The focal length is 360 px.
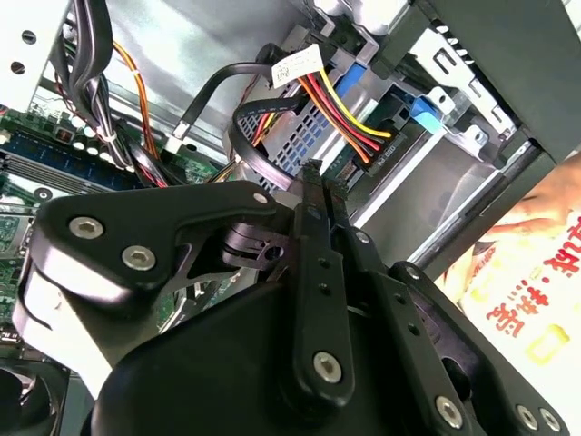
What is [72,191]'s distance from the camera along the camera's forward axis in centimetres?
26.9

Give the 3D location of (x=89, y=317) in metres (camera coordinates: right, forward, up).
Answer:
(-0.038, 0.068, -0.019)

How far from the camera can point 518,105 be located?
160 mm

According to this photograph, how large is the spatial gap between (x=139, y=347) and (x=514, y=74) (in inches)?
6.66

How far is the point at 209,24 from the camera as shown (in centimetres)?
25.6

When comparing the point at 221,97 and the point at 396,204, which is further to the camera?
the point at 221,97

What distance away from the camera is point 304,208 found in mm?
120

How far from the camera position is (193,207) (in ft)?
0.300

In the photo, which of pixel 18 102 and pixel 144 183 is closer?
pixel 18 102

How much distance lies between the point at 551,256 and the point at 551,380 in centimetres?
18.3

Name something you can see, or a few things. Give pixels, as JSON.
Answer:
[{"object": "black flat cable", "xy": [241, 151]}]

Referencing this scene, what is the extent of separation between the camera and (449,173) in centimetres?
23.1

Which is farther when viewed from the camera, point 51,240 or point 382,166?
point 382,166

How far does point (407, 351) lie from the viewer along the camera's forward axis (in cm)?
7.3

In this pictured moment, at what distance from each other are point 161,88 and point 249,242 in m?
0.213

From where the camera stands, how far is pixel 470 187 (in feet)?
0.671

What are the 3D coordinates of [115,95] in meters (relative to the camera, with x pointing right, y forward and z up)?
(-0.127, 0.262, 0.088)

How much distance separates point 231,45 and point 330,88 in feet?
0.470
